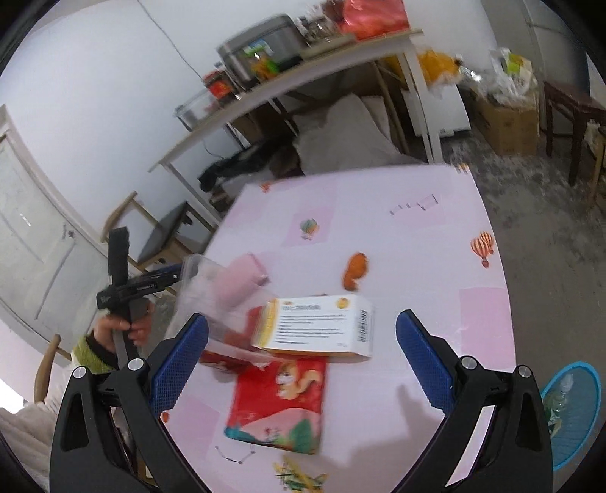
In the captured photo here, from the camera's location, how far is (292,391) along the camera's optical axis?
0.243 meters

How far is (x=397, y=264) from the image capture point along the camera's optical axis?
289 millimetres

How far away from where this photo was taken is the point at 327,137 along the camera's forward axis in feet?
3.489

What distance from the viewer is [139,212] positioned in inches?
49.79

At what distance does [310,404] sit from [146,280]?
256 millimetres

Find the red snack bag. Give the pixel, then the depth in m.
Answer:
(280, 405), 0.236 m

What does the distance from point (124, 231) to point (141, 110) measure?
1690mm

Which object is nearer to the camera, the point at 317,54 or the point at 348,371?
the point at 348,371

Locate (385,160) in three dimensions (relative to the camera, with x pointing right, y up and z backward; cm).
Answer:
(44.6, 47.1, -109.2)

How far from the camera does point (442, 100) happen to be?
3.187ft

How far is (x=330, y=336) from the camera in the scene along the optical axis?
23.7cm

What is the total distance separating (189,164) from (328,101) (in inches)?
38.06

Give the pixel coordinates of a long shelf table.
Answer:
[303, 72]

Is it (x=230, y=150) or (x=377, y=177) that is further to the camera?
(x=230, y=150)

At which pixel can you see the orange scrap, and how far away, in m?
[356, 271], 0.304 m

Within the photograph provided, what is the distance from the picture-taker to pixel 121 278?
0.252m

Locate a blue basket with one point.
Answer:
(575,410)

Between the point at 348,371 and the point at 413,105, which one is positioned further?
the point at 413,105

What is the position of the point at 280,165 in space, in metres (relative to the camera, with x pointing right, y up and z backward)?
(-0.092, 0.407, -1.054)

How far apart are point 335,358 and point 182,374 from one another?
20.9 cm

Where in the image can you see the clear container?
(212, 295)

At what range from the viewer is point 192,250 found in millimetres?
1592

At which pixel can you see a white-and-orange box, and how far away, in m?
(322,326), 0.250 m
